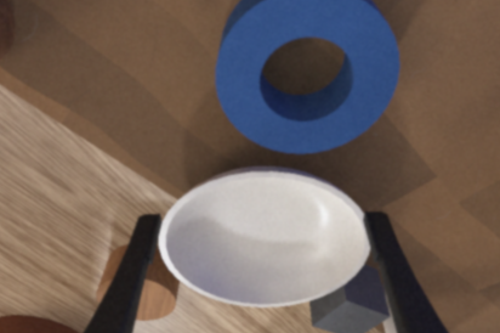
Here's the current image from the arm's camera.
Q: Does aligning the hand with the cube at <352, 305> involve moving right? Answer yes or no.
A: Yes.
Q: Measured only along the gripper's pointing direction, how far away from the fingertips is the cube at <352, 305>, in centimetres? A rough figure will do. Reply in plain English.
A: Looking down the gripper's axis, the fingertips are behind the cube at <352, 305> by 1cm.
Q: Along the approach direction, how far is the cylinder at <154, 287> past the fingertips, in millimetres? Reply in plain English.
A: The approach-axis offset between the TCP and the cylinder at <154, 287> is 19mm.
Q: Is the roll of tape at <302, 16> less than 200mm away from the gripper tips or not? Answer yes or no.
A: Yes.
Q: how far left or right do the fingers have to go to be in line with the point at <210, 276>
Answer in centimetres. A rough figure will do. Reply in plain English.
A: Measured left/right from the fingertips, the point at <210, 276> sits 3cm left.
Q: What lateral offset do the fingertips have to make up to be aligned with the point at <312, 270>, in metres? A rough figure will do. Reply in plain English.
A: The side-to-side move that centers the gripper on the point at <312, 270> is 0.03m right.
